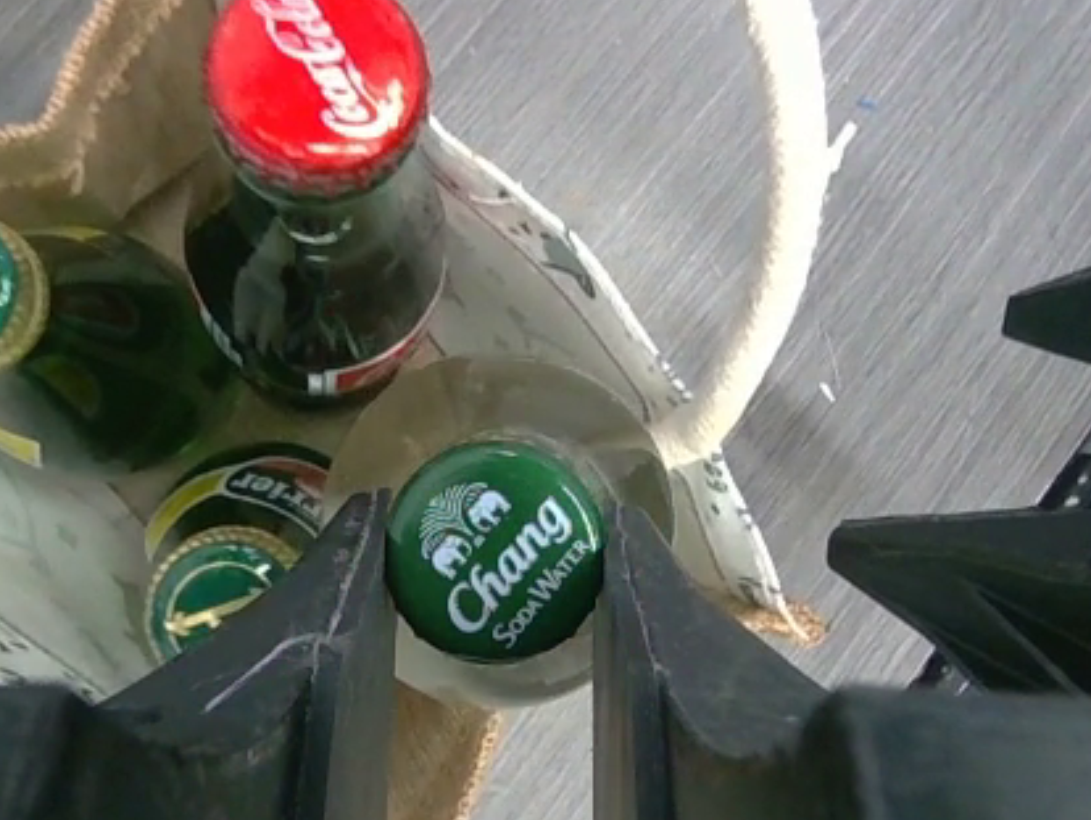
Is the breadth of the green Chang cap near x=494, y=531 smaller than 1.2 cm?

no

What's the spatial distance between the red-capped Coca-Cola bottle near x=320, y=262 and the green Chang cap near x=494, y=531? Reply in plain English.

The direct distance between the red-capped Coca-Cola bottle near x=320, y=262 and the green Chang cap near x=494, y=531 works out to 7 cm.

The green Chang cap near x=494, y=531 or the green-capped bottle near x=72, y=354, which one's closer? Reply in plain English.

In this photo, of the green-capped bottle near x=72, y=354 and the green Chang cap near x=494, y=531, the one closer to the camera is the green Chang cap.

